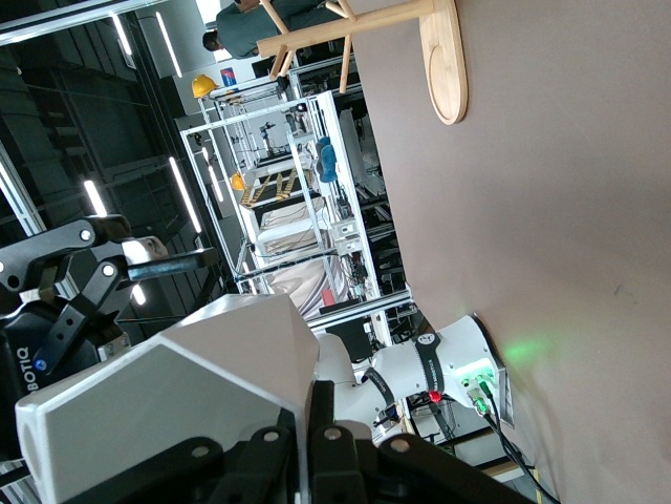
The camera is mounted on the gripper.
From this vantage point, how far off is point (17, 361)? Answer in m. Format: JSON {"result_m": 0.254}
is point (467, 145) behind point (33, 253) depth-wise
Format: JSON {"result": true}
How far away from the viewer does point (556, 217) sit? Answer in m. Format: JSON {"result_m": 0.492}
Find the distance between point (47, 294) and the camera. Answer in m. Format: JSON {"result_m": 0.262}
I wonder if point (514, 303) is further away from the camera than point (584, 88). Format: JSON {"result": true}
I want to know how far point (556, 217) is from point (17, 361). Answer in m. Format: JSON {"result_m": 0.538}
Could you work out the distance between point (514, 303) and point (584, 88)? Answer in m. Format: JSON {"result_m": 0.386}
